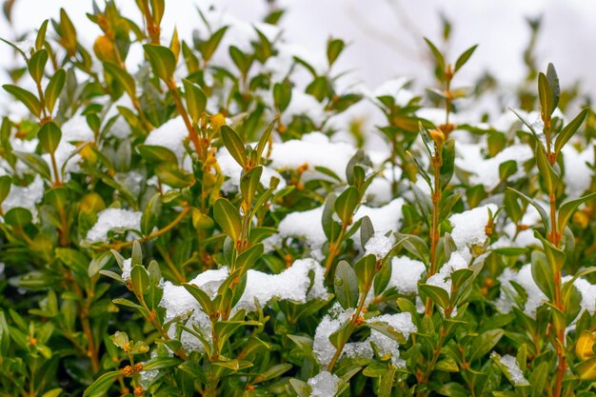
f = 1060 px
length (the green leaf near <546, 168>) - 18 mm
Euclidean the green leaf near <546, 168>–the dark green leaf near <569, 130> - 15 mm
true length of the dark green leaf near <569, 130> - 18 mm
